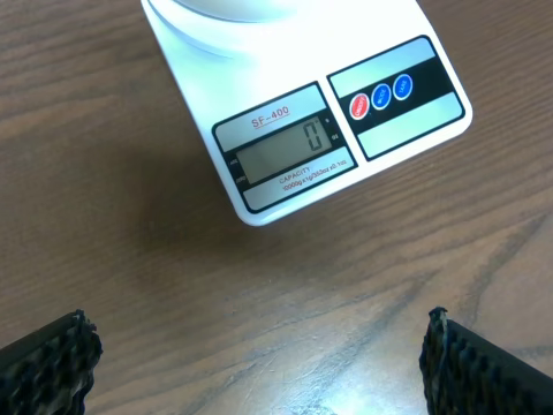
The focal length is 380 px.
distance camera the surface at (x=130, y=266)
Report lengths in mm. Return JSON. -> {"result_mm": 213}
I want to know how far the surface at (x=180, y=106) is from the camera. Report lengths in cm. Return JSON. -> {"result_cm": 23.3}
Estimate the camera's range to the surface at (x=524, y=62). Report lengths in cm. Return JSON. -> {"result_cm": 24.6}
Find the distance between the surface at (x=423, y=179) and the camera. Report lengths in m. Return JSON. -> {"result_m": 0.229}
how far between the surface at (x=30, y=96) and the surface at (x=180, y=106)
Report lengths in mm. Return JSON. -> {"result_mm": 97}
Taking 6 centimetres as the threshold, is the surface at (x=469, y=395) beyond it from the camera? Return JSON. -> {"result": true}
